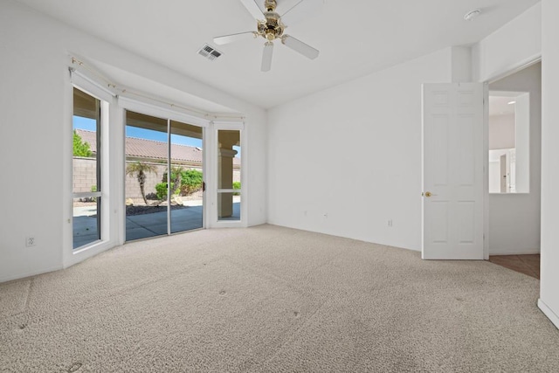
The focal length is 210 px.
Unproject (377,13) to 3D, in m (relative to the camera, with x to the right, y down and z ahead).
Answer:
(1.13, -2.00, 2.42)

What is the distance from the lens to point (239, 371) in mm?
1190

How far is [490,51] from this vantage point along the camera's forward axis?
110 inches

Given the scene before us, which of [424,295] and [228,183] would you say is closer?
[424,295]

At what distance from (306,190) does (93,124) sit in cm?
408

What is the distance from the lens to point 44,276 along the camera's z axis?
7.88 ft

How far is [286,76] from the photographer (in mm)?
3920

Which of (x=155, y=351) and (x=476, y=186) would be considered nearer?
(x=155, y=351)

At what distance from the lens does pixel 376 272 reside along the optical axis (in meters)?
2.57

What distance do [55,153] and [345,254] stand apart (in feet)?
13.3

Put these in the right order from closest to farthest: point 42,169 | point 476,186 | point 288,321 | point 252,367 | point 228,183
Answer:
point 252,367
point 288,321
point 42,169
point 476,186
point 228,183

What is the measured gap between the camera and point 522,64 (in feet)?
8.18

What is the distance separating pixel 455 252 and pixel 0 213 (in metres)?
5.55

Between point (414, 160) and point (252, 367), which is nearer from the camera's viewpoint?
point (252, 367)

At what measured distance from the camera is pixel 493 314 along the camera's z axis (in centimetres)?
172

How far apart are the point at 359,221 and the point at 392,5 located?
3.18 metres

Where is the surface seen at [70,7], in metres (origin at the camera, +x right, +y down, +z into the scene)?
(-2.36, -2.02, 2.36)

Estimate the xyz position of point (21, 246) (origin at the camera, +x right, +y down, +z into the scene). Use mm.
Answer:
(-2887, 674, 2348)

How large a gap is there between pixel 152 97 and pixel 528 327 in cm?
559

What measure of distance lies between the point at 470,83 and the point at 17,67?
5.59 meters

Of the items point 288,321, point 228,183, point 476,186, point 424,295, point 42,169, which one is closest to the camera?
point 288,321

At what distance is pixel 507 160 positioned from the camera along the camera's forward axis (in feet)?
17.1

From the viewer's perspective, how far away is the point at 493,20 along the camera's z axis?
252cm
